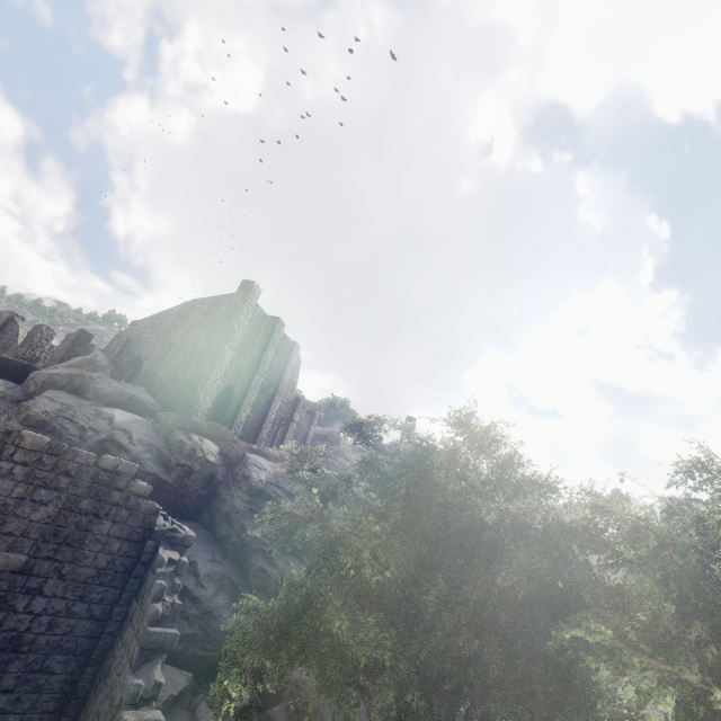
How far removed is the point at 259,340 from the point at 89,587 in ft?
75.5

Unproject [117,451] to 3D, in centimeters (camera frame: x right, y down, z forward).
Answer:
(-1208, 451, 1794)

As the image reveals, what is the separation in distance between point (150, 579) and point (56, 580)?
2.52 m

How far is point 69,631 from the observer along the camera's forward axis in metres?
10.0

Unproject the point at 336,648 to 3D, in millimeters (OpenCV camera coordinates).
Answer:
(-473, 5626, 7047)

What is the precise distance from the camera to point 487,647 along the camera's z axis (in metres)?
7.35

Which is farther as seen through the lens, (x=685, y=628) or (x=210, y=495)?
(x=210, y=495)

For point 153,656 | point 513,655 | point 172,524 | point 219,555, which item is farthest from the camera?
point 219,555

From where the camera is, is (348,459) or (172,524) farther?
(348,459)

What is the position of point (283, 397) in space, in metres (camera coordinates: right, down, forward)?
(-7.96, 3.78, 37.19)

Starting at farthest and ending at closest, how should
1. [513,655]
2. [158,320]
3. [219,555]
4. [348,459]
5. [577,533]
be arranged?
[348,459]
[158,320]
[219,555]
[513,655]
[577,533]

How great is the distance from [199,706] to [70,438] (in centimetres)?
1266

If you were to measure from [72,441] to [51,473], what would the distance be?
850cm

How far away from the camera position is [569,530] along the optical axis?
6.23 meters

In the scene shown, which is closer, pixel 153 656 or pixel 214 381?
pixel 153 656

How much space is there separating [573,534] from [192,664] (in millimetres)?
15874

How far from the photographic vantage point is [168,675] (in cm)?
1270

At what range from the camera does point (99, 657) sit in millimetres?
10078

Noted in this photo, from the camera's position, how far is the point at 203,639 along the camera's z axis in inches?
568

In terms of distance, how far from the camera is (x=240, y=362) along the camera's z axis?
2981 cm

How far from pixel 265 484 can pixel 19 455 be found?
36.8ft

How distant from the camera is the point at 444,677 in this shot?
8000 mm

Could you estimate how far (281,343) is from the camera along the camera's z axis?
35.2m
